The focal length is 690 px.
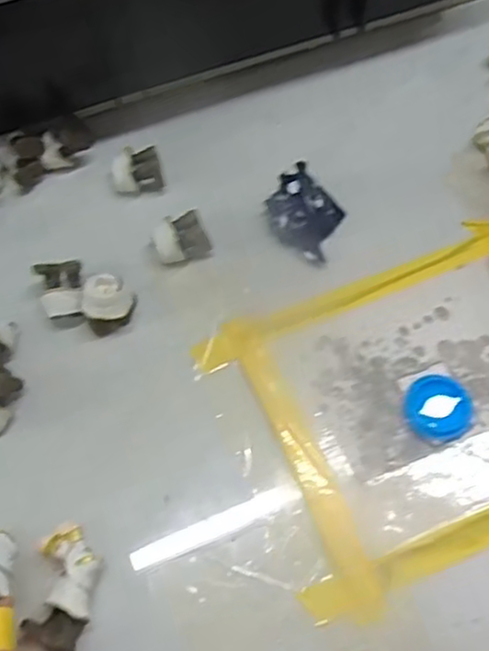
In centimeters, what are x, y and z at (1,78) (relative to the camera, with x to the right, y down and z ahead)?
(-13.9, -14.1, 39.0)

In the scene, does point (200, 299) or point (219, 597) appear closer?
point (219, 597)

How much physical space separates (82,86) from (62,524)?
0.794ft

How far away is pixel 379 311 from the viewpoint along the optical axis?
336 millimetres

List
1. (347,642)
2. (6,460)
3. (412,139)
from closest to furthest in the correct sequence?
(347,642) < (6,460) < (412,139)

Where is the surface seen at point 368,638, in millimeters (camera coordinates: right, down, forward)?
(49, 125, 277)

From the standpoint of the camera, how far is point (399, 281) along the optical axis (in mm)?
345

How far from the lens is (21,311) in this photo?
338 mm

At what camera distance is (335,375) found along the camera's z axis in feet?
1.057

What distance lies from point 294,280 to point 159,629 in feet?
0.562

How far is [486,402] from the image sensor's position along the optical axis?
0.316m

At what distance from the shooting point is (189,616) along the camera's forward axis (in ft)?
0.932

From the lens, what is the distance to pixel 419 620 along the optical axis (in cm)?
28.0

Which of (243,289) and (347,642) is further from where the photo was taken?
(243,289)

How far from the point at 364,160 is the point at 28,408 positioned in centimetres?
22.1

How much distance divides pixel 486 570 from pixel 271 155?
23.2 centimetres

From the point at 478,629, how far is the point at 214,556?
110 mm

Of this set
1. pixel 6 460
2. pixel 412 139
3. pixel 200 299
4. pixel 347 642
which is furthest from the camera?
pixel 412 139

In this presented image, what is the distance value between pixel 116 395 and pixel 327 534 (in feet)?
0.379

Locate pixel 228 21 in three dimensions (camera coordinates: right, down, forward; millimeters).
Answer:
(-9, -174, 393)

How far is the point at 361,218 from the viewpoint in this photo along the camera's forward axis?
1.196 feet

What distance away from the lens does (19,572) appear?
279 millimetres

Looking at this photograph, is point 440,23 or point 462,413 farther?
point 440,23
